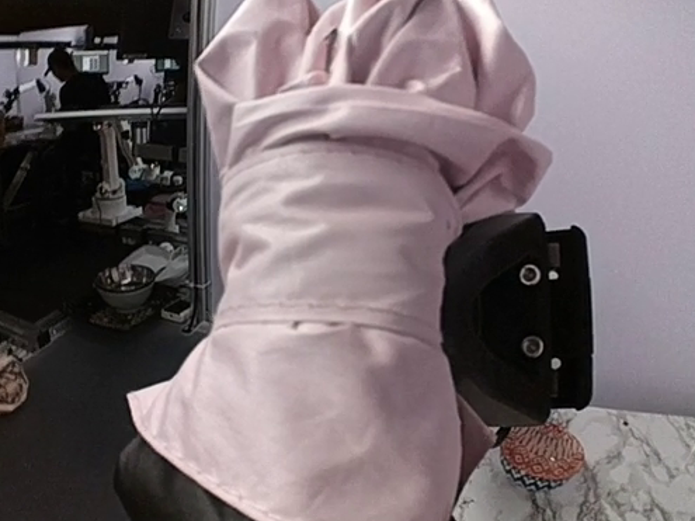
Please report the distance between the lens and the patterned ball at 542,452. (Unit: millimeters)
roughly 579 millimeters

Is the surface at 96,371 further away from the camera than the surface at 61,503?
yes

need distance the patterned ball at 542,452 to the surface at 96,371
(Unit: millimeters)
roughly 680 millimeters

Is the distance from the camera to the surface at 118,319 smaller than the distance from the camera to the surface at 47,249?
yes

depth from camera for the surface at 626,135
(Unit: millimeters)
roughly 638 millimeters

